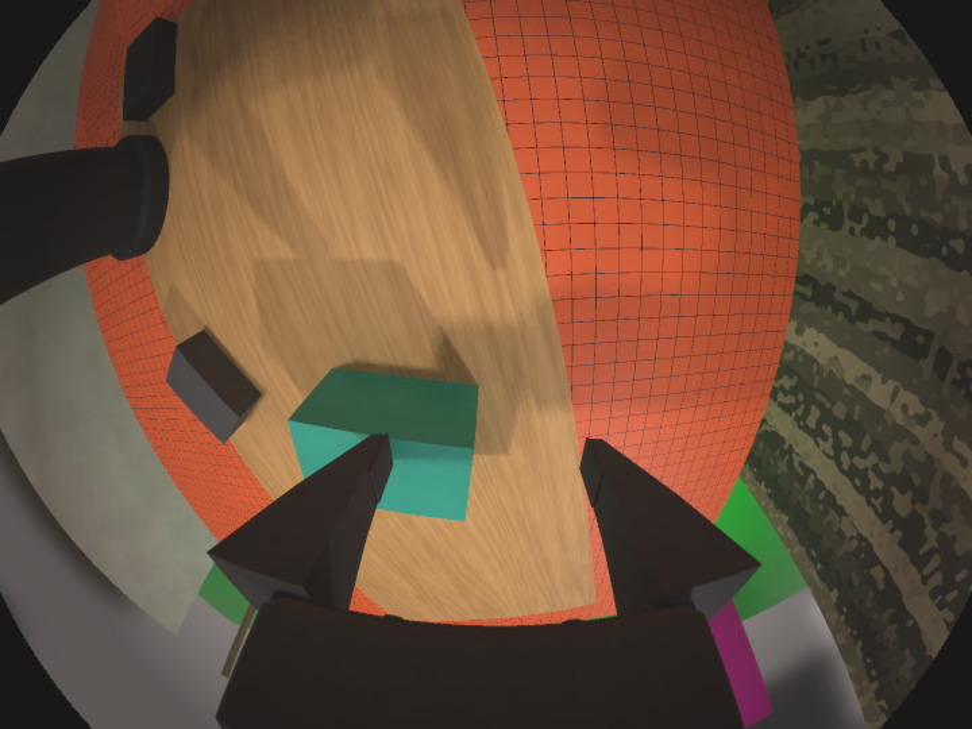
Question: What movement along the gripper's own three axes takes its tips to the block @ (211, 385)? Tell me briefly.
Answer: Estimate: 16.6 centimeters left, 1.2 centimeters up and 2.8 centimeters forward.

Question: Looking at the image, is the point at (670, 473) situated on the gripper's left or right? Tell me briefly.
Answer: right

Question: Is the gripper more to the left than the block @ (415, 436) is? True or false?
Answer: False

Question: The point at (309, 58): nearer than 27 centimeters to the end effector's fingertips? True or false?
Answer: True

